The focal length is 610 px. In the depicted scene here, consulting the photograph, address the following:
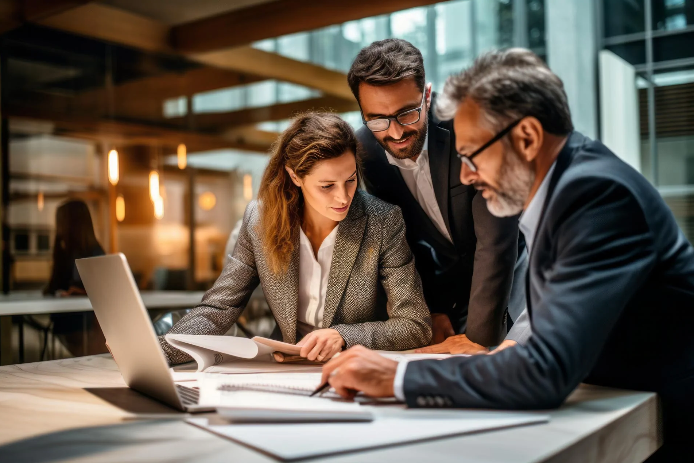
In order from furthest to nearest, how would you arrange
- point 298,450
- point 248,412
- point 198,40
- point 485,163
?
point 198,40 → point 485,163 → point 248,412 → point 298,450

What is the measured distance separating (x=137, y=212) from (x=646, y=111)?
316 inches

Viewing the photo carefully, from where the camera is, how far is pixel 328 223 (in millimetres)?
2111

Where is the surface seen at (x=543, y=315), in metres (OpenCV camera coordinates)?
(0.36, 0.15, 1.12)

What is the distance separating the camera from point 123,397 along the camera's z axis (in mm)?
1321

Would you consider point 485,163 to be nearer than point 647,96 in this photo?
Yes

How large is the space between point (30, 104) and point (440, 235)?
19.4 ft

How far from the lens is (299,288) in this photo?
2.07 meters

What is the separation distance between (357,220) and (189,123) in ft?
25.1

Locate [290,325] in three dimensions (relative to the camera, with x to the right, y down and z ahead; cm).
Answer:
(-18, 30, 195)

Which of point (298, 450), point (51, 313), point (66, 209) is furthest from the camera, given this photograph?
point (66, 209)

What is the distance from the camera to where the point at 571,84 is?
10478mm

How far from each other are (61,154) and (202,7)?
231cm

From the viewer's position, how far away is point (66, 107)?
7113mm

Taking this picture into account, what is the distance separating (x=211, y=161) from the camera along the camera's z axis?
9.54 metres

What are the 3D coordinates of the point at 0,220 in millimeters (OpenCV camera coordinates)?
(-3467, -113, 6141)

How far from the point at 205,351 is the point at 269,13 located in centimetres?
537

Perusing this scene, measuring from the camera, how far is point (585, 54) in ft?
34.5

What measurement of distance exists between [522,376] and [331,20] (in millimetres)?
5442

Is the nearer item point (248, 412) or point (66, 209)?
point (248, 412)

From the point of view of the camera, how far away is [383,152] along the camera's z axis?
2.23 meters

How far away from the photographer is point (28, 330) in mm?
3757

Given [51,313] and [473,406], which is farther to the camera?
[51,313]
